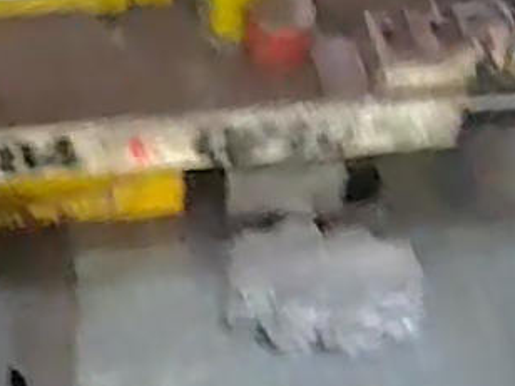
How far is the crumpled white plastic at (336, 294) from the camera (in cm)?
60.8
